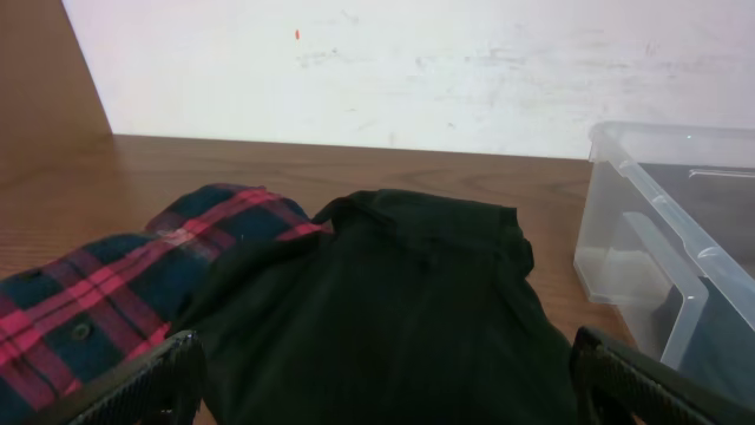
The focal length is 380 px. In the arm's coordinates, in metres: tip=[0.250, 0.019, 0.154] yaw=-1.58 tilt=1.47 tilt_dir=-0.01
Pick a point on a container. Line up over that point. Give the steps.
Container: at (673, 224)
Spot straight below the gripper: below the image
Offset right in the image: about 0.172 m
Offset up in the image: about 0.123 m
Image right, in the arm's axes = (cos(yaw), sin(yaw)) = (cos(-1.58), sin(-1.58)) = (-0.009, -1.000)
Image up, in the arm's axes = (-sin(yaw), cos(yaw)) = (1.000, -0.009)
Move = offset right * image right + offset up * image up = 0.172 * (-0.009, -1.000) + 0.123 * (1.000, -0.009) = (0.121, -0.173) m
New position = tip + move = (0.250, 0.019) + (0.121, -0.173) = (0.371, -0.154) m
Distance to move = sqrt(0.121^2 + (-0.173)^2) = 0.211 m
Already lined up (within 0.02 m)? 0.211 >= 0.02, so no
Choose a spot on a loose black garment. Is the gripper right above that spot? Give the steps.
Loose black garment: at (389, 308)
Spot straight below the gripper: below the image
Offset right in the image: about 0.011 m
Offset up in the image: about 0.133 m
Image right, in the arm's axes = (cos(yaw), sin(yaw)) = (cos(-1.58), sin(-1.58)) = (-0.009, -1.000)
Image up, in the arm's axes = (-sin(yaw), cos(yaw)) = (1.000, -0.009)
Move = offset right * image right + offset up * image up = 0.011 * (-0.009, -1.000) + 0.133 * (1.000, -0.009) = (0.133, -0.012) m
New position = tip + move = (0.250, 0.019) + (0.133, -0.012) = (0.383, 0.007) m
Distance to move = sqrt(0.133^2 + (-0.012)^2) = 0.134 m
Lined up (within 0.02 m)? 0.134 >= 0.02, so no
